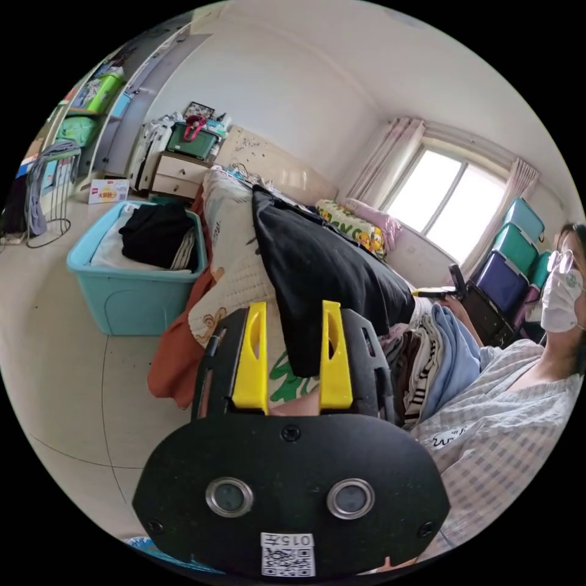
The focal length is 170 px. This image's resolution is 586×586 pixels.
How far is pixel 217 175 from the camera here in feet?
3.78

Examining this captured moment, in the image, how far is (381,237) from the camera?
2.02 meters

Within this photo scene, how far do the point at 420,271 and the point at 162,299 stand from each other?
8.893 feet

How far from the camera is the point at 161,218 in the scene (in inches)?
20.40

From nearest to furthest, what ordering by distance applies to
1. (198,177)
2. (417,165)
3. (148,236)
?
1. (148,236)
2. (198,177)
3. (417,165)

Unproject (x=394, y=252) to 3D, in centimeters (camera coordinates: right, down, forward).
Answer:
(151.1, -69.7, 228.7)

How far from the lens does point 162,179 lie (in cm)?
129.8

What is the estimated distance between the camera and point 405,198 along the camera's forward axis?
2.33 m

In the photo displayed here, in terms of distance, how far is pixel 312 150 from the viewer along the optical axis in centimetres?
235.6

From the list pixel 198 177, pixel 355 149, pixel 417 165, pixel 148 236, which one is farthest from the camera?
pixel 355 149

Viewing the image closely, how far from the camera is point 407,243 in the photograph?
2.14 meters

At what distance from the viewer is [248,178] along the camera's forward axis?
1.81 metres

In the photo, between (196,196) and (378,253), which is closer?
(196,196)

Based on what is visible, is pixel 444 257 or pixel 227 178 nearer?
pixel 227 178

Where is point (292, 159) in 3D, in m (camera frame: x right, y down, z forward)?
(-0.040, -2.361, 2.335)

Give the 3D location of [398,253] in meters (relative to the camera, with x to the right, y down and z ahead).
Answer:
(1.567, -0.680, 2.237)

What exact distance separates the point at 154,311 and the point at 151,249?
21.7cm

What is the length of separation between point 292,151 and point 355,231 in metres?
1.85

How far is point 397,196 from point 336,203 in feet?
4.09

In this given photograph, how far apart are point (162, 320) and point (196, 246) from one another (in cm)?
31.1

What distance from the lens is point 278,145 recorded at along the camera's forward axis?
82.63 inches

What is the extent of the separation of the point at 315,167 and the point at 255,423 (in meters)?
3.58
